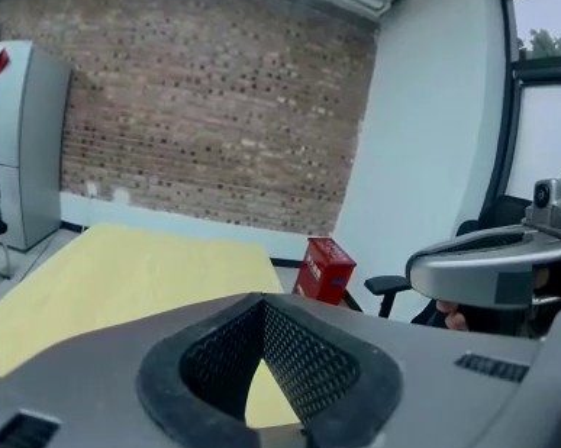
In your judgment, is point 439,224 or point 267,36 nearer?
point 439,224

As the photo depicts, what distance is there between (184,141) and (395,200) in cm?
160.7

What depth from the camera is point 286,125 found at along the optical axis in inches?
64.72

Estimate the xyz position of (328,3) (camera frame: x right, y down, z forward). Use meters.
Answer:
(0.472, -1.855, 1.299)

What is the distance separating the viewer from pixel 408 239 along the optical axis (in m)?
1.304

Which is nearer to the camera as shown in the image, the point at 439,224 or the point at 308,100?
the point at 439,224

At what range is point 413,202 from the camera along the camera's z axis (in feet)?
4.184

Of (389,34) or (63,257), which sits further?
(389,34)

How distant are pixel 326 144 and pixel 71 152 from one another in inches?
86.37

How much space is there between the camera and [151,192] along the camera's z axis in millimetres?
1583

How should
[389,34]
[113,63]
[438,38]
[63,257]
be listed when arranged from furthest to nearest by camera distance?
[389,34] > [113,63] > [438,38] > [63,257]

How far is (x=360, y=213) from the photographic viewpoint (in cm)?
179.6

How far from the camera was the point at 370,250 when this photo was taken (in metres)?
1.647

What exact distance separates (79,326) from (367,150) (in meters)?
1.984

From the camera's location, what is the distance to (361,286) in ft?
5.542

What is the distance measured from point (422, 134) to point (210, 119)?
58.87 inches

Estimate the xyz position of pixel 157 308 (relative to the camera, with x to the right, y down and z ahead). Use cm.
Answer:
(-23.1, 16.9, 37.8)

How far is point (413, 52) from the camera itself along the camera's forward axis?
1.168 metres

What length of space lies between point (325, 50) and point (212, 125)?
45.37 inches

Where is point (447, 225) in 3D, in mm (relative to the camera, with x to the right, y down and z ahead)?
(889, 35, 1043)

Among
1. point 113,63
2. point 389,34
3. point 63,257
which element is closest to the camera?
point 63,257

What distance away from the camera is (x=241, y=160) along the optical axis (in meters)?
1.668

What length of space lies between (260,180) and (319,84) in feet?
3.123
